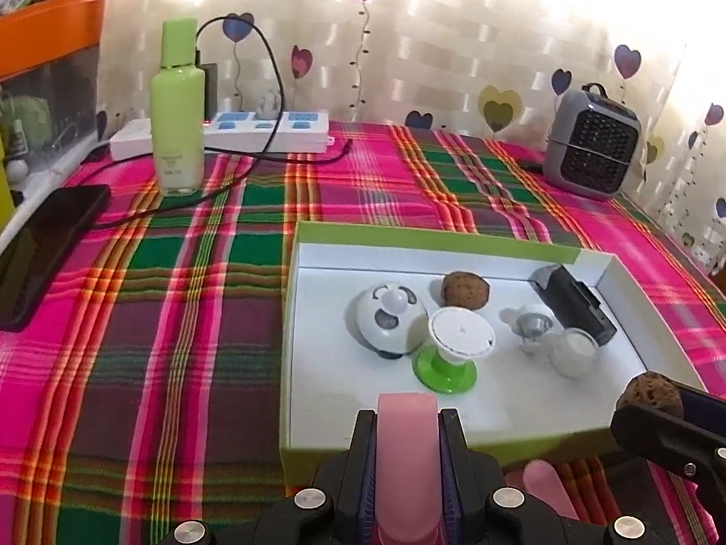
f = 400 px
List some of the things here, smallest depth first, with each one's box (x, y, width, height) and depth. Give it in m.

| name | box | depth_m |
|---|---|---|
| white shallow box | [280, 222, 424, 263] | 0.201 |
| white round toy | [356, 283, 72, 76] | 0.202 |
| light green bottle | [150, 18, 55, 178] | 0.225 |
| white power strip | [110, 111, 221, 49] | 0.362 |
| gray portable heater | [542, 83, 99, 116] | 0.395 |

